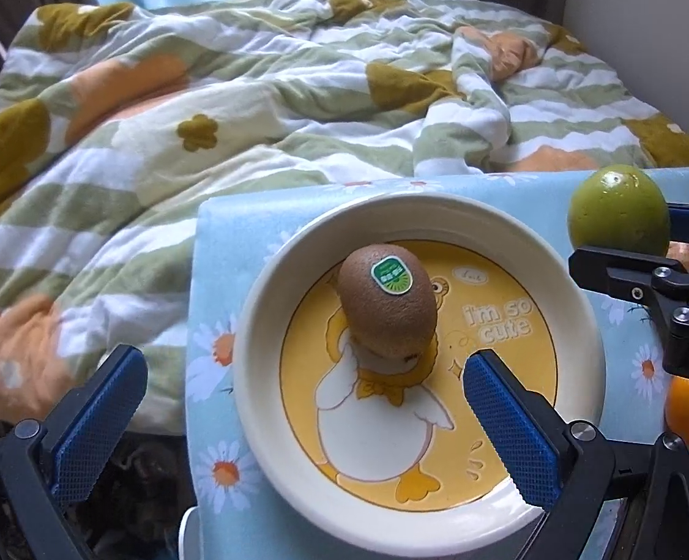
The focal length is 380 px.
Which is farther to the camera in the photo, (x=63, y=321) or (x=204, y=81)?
(x=204, y=81)

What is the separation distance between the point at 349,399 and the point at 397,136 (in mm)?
478

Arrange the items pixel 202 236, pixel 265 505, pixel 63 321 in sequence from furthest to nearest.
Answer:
1. pixel 63 321
2. pixel 202 236
3. pixel 265 505

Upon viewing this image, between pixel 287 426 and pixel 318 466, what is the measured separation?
26 mm

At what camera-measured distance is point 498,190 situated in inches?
10.97

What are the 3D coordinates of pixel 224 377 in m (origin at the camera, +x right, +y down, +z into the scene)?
(-0.067, 0.056, 0.202)

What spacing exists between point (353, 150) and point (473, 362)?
483 millimetres

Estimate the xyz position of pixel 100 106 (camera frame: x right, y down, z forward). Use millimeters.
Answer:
(-428, -300, 510)

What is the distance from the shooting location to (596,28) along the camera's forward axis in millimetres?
846

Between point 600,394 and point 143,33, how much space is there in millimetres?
829

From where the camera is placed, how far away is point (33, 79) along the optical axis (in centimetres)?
51.8

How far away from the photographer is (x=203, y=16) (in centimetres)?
58.1

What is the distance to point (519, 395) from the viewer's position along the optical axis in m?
0.087

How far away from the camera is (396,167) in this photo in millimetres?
516

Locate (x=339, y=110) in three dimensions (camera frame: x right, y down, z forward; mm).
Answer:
(-4, -282, 586)

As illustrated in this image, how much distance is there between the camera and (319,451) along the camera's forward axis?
177 millimetres

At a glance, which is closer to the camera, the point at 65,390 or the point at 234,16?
the point at 65,390

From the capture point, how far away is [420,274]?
19.3 centimetres

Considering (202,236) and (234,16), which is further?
(234,16)

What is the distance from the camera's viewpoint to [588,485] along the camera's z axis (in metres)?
0.054

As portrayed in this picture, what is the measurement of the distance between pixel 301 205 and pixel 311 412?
147mm

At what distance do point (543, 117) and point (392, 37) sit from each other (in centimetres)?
39.8

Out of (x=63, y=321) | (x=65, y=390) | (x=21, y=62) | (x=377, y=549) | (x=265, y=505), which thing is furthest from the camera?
(x=21, y=62)
